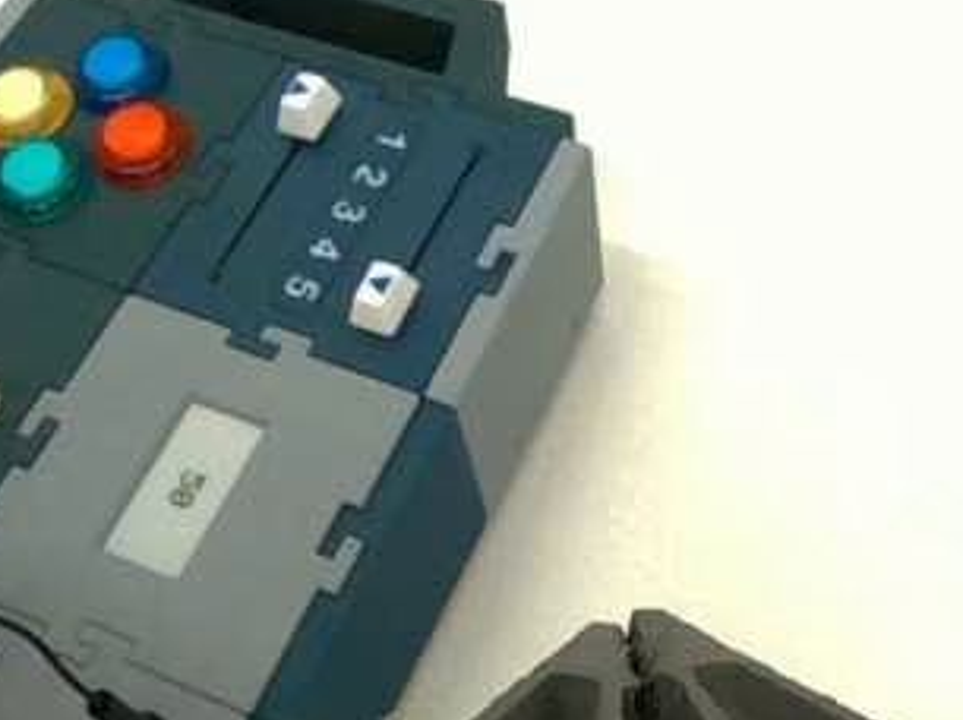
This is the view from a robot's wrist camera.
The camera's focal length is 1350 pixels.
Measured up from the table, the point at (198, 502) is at three inches.
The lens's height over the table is sixteen inches.
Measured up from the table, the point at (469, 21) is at three inches.
